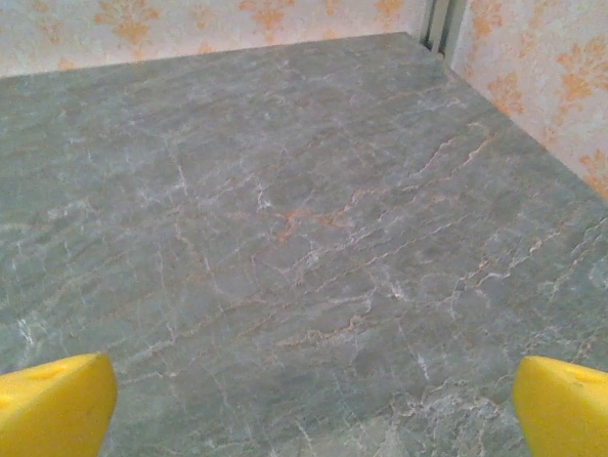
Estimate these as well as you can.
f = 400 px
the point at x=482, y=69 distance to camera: 443 millimetres.
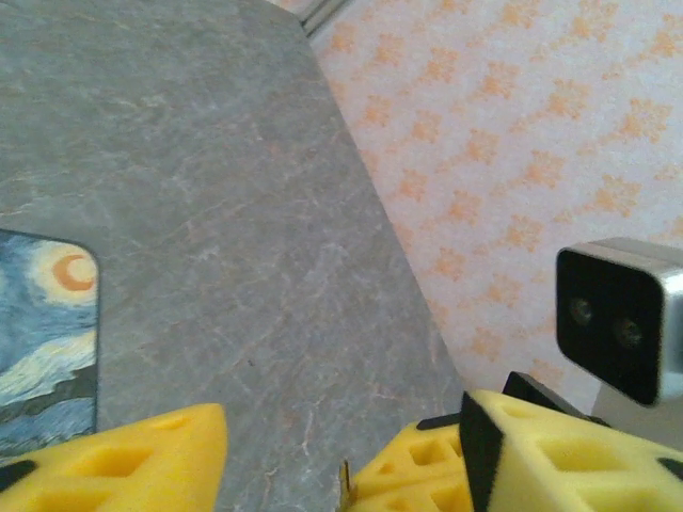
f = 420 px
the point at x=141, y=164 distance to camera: 356 millimetres.
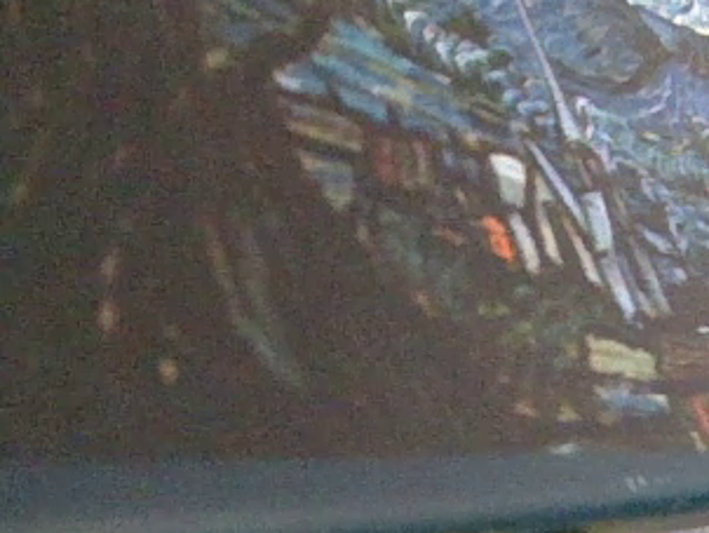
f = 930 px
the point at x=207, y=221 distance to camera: 52 millimetres.
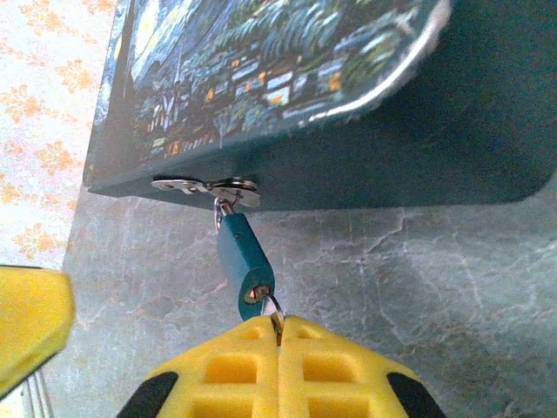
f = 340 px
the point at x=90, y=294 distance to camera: 377 millimetres.
